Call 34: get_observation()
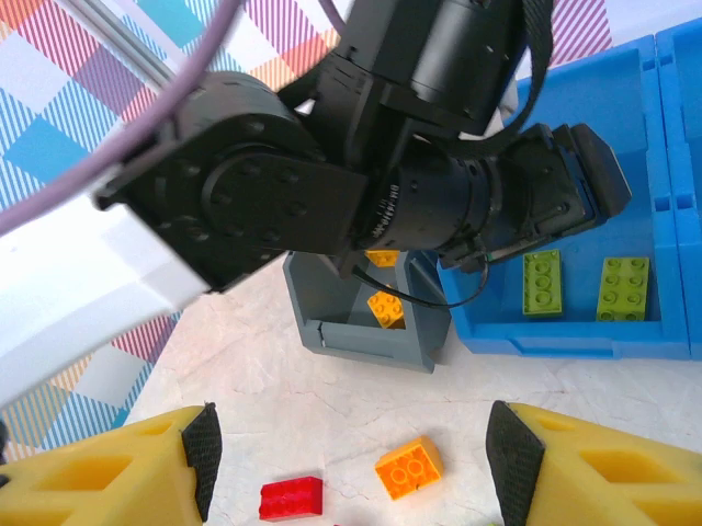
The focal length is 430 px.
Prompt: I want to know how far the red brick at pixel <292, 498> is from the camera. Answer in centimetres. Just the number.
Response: 40.9

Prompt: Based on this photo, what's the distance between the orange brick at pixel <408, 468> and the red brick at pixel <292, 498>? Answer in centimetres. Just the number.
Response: 13.1

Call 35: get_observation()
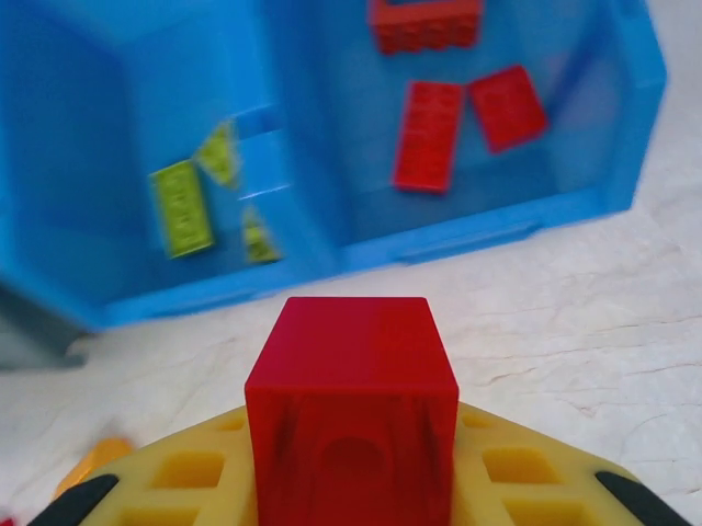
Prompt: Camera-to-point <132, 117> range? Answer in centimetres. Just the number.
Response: 32.9

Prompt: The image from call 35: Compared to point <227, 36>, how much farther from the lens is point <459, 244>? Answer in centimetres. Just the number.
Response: 3.1

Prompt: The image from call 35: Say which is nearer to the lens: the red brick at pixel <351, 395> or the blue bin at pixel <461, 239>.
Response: red brick

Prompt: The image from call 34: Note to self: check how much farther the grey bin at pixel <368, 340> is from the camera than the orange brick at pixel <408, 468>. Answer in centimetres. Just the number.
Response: 6.2

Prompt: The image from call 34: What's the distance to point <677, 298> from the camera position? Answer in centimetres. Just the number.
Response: 25.9

